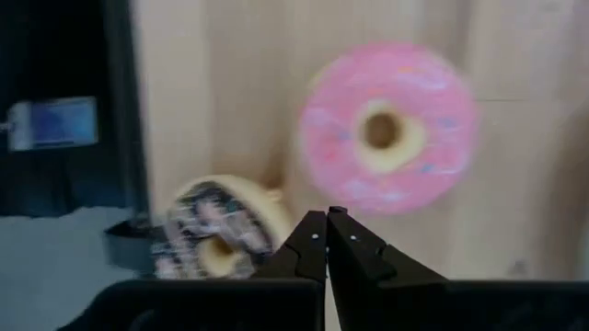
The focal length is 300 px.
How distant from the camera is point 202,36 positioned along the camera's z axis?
0.184 metres

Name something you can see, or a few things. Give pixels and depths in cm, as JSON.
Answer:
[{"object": "dark brown sprinkled donut", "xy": [218, 240], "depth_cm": 18.7}, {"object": "pink donut", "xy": [386, 129], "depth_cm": 15.3}]

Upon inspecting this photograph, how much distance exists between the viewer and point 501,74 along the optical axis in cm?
15.4

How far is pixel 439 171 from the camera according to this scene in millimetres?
152

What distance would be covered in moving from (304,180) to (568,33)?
0.155m

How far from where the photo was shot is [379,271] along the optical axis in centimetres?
6.1

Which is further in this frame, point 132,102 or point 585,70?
point 132,102

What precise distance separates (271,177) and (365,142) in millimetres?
67

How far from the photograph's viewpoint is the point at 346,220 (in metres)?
0.092

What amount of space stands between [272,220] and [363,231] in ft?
0.343

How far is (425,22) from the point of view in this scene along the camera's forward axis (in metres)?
0.157

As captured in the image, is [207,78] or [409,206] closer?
[409,206]

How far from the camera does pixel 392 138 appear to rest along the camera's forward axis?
153 mm

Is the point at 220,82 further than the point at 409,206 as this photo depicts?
Yes

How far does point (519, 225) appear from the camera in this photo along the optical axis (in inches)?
6.48

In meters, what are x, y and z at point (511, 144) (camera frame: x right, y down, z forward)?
(0.117, -0.012, 0.158)

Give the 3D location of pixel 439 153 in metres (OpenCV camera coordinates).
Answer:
(0.073, -0.007, 0.149)

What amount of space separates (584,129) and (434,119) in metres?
0.079
